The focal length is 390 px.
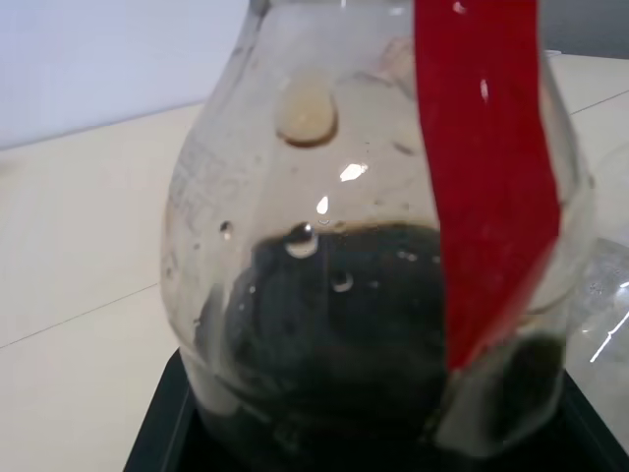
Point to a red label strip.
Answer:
(486, 167)

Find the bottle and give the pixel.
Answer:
(344, 246)

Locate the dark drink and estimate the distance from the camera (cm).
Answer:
[334,334], 11.5 cm

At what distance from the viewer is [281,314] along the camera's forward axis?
120mm

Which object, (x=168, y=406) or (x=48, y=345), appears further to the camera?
(x=48, y=345)

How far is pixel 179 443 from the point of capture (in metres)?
0.061

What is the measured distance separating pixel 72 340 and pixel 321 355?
0.188m

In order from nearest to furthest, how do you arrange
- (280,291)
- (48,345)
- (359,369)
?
1. (359,369)
2. (280,291)
3. (48,345)

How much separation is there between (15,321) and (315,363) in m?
0.237

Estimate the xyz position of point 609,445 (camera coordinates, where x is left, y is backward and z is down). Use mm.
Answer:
(-50, -64, 34)

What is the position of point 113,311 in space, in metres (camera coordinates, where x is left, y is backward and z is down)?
(0.122, -0.236, 0.043)

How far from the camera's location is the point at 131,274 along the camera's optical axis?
263 millimetres

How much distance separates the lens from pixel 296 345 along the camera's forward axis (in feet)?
0.329

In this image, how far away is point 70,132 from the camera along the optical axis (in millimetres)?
594

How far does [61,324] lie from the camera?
0.759 feet

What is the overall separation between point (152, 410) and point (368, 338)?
0.065 meters

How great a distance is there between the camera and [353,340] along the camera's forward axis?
0.369 feet

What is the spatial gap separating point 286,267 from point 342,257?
0.033 m

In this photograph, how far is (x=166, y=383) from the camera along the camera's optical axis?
0.075 metres
